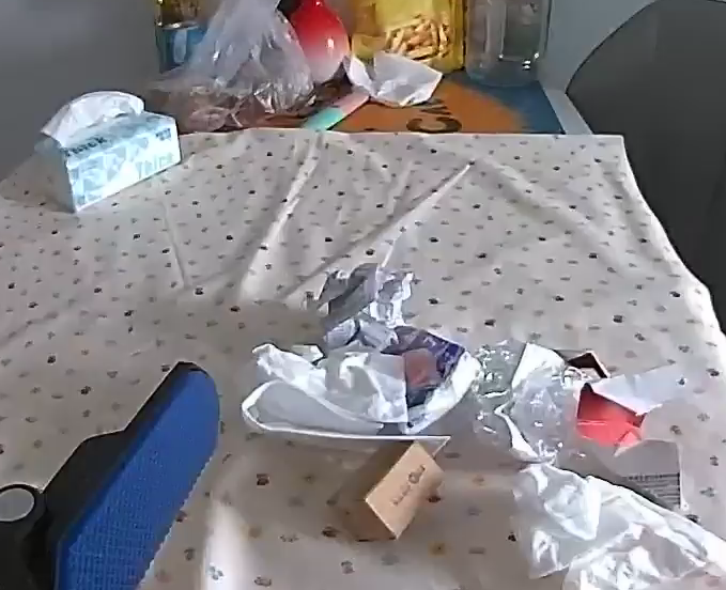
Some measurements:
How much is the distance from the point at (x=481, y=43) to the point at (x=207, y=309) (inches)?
25.4 in
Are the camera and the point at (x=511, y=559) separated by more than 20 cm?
yep
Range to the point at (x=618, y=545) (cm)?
26.5 cm
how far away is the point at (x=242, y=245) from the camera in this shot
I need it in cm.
54.7 cm
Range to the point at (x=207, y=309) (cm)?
46.8 cm
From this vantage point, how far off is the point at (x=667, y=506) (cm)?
29.7 cm
